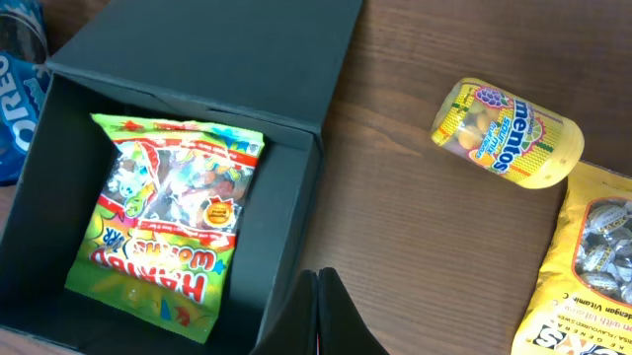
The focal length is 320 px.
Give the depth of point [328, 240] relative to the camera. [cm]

approx. 28.0 centimeters

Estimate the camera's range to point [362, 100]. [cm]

approx. 28.7 centimeters

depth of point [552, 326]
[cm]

approx. 24.0 centimeters

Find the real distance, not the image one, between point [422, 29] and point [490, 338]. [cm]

approx. 27.3 centimeters

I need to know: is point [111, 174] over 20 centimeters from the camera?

yes

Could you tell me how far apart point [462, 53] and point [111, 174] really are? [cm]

approx. 33.6 centimeters

